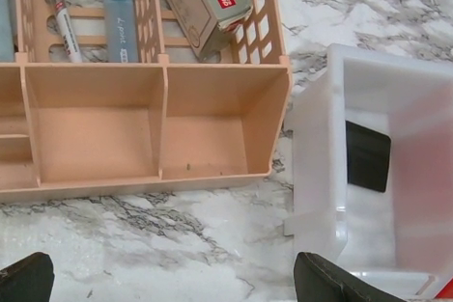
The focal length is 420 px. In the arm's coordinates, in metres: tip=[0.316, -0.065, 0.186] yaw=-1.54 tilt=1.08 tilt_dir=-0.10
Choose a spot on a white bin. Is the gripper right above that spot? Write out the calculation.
White bin: at (397, 235)
Spot straight below the gripper: (127, 276)
Gap right in the picture ≈ 0.236 m
Gap up in the picture ≈ 0.038 m
Picture right, in the arm's axes = (cos(yaw), sin(yaw)) = (cos(-1.54), sin(-1.54)) = (0.031, -1.000)
Picture up, in the arm's axes = (-sin(yaw), cos(yaw)) = (1.000, 0.031)
Move = gap right · picture right + gap up · picture up = 0.236 · (0.031, -1.000) + 0.038 · (1.000, 0.031) = (0.045, -0.235) m
New position = tip + move = (0.316, -0.065) + (0.045, -0.235) = (0.361, -0.300) m
Length of the move = √(0.045² + (-0.235)²) = 0.239 m
Lined up (within 0.02 m)? 0.239 ≥ 0.02, so no
